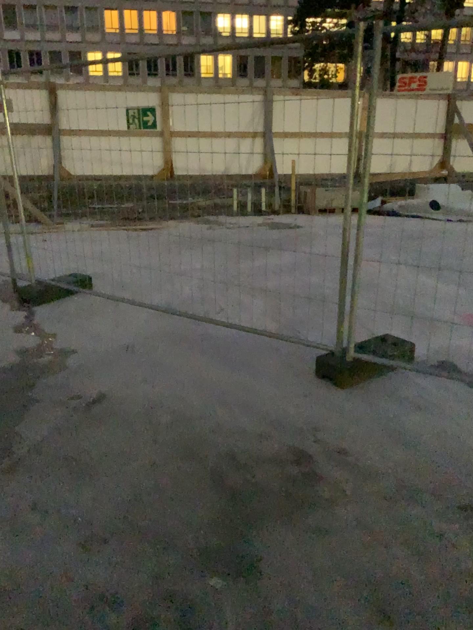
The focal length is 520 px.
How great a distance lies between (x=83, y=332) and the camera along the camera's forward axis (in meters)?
3.98

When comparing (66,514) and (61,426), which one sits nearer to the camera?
(66,514)

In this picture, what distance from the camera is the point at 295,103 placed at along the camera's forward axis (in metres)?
2.98

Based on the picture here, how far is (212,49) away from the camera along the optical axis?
10.4 ft

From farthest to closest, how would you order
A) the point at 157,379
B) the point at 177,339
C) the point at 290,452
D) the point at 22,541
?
the point at 177,339 > the point at 157,379 > the point at 290,452 > the point at 22,541

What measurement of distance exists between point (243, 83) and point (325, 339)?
66.0 inches

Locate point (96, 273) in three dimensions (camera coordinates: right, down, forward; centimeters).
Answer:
(-119, -30, 444)

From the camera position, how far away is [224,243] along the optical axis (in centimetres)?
359

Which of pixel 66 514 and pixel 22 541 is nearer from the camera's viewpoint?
pixel 22 541

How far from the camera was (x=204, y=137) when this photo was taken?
3.40 metres

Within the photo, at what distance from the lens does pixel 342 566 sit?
1842mm

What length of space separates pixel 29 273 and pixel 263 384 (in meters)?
2.69

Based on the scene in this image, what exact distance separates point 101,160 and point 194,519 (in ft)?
9.61

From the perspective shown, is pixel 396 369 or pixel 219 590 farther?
pixel 396 369

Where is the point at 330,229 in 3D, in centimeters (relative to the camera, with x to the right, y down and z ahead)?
(56, -47, 309)

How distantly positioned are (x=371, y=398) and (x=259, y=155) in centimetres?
162

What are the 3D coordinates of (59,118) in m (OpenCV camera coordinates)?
(-1.39, -1.50, 4.12)

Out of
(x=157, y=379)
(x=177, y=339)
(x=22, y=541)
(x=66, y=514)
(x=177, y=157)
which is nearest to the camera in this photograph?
(x=22, y=541)

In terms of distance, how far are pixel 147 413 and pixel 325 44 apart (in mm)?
2204

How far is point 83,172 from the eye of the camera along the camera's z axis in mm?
4168

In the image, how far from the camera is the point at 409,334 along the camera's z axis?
12.8 feet

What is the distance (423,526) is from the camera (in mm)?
2037

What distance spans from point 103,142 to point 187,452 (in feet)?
8.42
